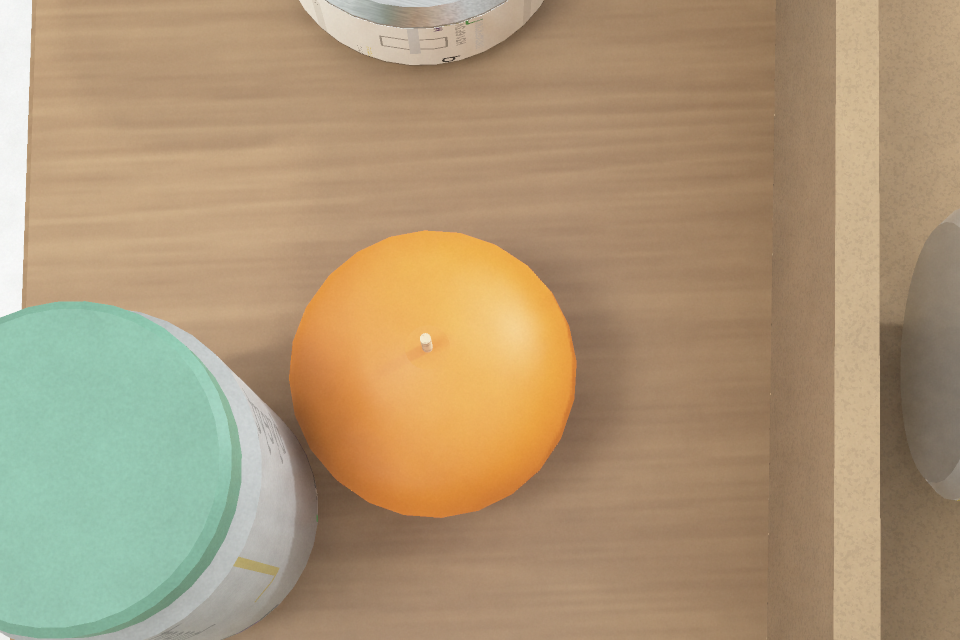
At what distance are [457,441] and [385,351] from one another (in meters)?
0.03

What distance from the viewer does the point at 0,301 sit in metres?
1.27

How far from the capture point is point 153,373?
268mm

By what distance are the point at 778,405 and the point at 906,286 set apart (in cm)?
5.4

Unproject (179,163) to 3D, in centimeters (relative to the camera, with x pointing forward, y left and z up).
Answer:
(40.4, 8.8, 4.6)

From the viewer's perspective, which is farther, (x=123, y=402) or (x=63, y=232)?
(x=63, y=232)

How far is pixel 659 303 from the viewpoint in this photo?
1.292 feet

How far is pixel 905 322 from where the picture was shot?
1.245 ft

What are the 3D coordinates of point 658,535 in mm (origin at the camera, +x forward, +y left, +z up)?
(380, -49, -59)

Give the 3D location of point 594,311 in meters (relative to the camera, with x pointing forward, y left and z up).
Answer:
(0.394, -0.033, 0.002)

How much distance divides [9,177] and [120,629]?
110.8 centimetres

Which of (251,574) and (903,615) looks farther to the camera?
(903,615)

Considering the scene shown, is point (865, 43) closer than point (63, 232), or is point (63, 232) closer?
point (865, 43)

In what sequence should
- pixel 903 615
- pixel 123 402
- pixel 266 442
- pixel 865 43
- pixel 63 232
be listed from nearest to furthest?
pixel 123 402, pixel 266 442, pixel 865 43, pixel 903 615, pixel 63 232

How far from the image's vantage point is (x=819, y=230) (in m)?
0.34

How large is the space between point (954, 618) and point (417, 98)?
210 mm

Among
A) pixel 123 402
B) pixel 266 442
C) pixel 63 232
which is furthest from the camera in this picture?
pixel 63 232

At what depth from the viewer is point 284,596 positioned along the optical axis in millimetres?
369

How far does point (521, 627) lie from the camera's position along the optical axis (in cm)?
37.5

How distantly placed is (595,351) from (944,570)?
0.11 metres

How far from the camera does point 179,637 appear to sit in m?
0.31

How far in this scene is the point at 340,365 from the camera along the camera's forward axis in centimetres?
32.7

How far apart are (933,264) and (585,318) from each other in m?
0.10
